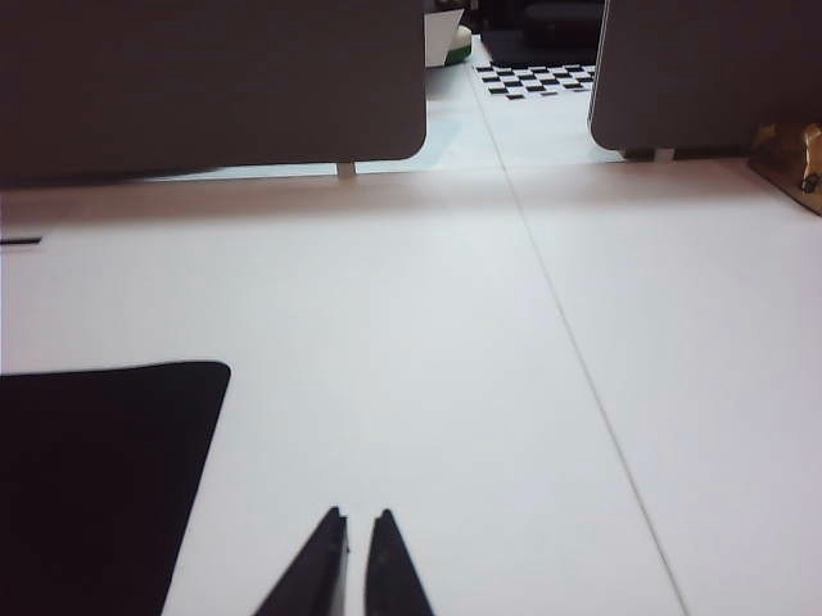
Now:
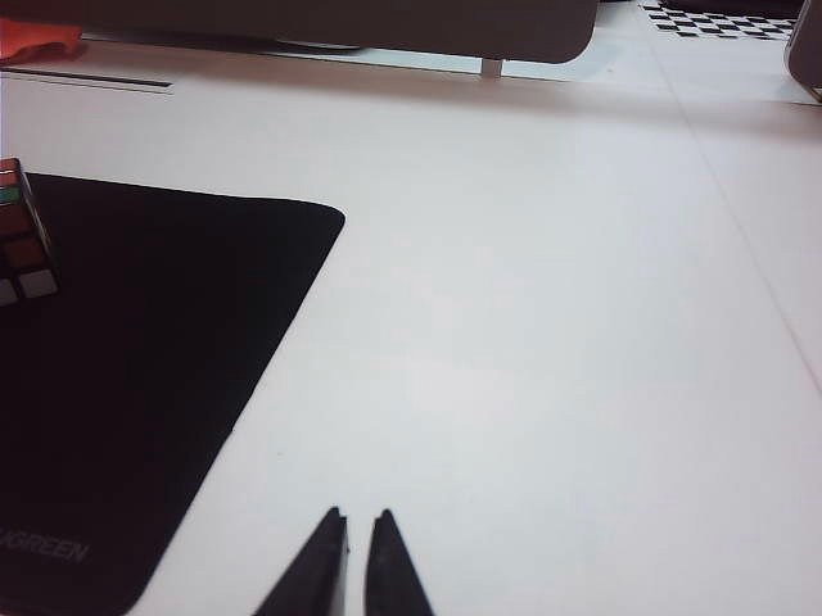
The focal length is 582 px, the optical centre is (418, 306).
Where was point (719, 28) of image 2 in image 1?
[542, 85]
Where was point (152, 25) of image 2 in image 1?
[12, 173]
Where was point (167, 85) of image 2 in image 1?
[38, 240]
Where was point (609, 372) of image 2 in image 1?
[466, 479]
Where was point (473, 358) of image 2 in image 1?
[358, 491]
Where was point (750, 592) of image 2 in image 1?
out of view
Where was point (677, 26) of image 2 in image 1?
[506, 88]
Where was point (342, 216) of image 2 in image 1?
[227, 368]
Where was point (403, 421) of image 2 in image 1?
hidden
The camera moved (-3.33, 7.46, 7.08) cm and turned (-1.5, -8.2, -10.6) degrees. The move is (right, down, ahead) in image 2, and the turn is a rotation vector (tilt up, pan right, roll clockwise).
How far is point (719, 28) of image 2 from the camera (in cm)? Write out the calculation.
Match in image 1: (542, 85)
Lens distortion: small
Without the rotation = (542, 85) rotated by (1.5, 8.2, 10.6) degrees = (677, 93)
Disparity in y = 93 - 28 = 65 px
Pixels from centre = 93 - 306 = -213 px
Depth = (focal length * move down - pixels from centre * move ahead) / disparity = (582 * 7.46 - (-213) * 7.08) / 65 = (4341.72 - (-1508.04)) / 65 = 5849.76 / 65 = 90.0 cm
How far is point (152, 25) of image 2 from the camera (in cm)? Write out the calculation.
Match in image 1: (12, 173)
Lens distortion: small
Without the rotation = (12, 173) rotated by (1.5, 8.2, 10.6) degrees = (152, 108)
Disparity in y = 108 - 25 = 83 px
Pixels from centre = 108 - 306 = -198 px
Depth = (focal length * move down - pixels from centre * move ahead) / disparity = (582 * 7.46 - (-198) * 7.08) / 83 = (4341.72 - (-1401.84)) / 83 = 5743.56 / 83 = 69.2 cm
